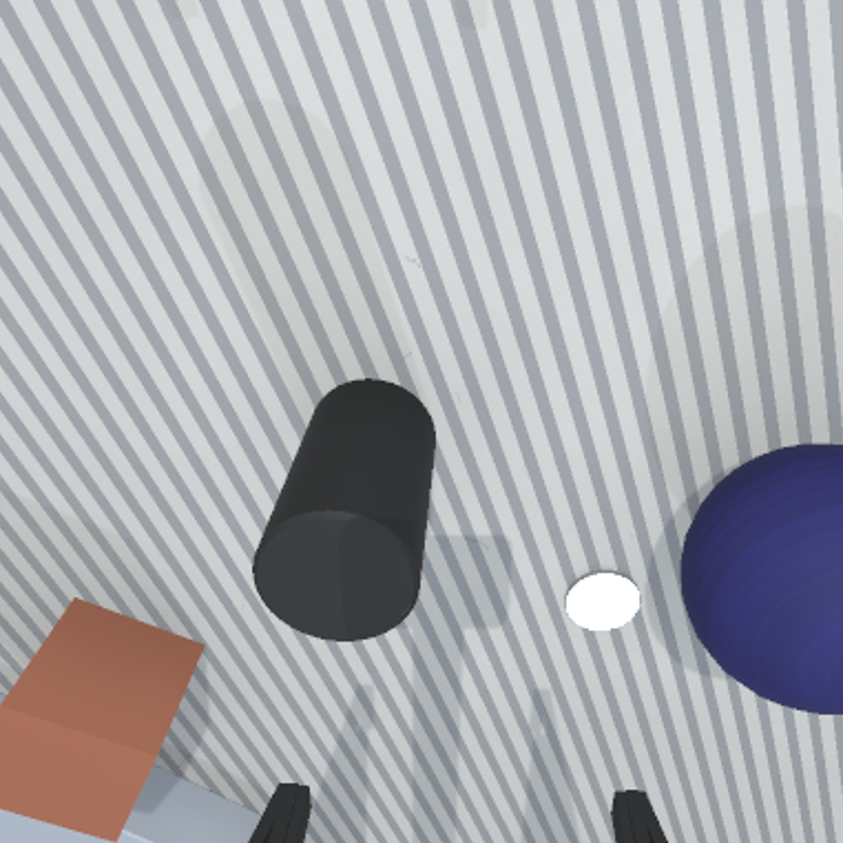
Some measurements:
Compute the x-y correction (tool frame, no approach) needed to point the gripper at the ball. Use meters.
0.08 m to the right; 0.01 m up
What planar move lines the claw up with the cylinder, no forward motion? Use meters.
0.02 m to the left; 0.03 m up
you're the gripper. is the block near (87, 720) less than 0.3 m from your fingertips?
yes
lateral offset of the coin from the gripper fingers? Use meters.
0.04 m to the right
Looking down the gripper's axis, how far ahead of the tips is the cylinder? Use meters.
about 0.04 m
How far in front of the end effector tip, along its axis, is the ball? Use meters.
about 0.05 m
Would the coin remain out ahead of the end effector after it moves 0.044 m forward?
yes
